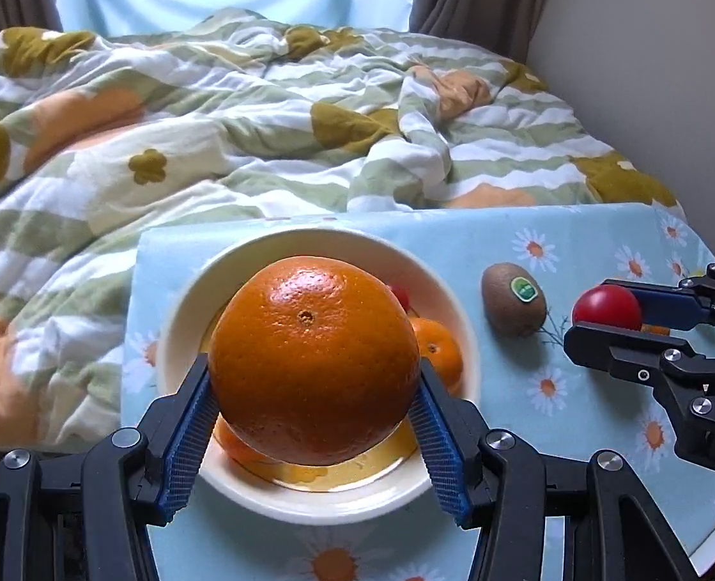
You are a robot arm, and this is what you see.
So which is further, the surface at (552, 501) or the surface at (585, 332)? The surface at (585, 332).
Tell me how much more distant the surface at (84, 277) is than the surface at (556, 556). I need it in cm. 24.9 centimetres.
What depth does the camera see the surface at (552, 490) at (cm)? 6.9 centimetres.
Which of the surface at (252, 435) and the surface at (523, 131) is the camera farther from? The surface at (523, 131).
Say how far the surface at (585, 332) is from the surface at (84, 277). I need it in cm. 56.4 centimetres.
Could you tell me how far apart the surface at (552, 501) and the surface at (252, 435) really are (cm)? 7.2 centimetres.
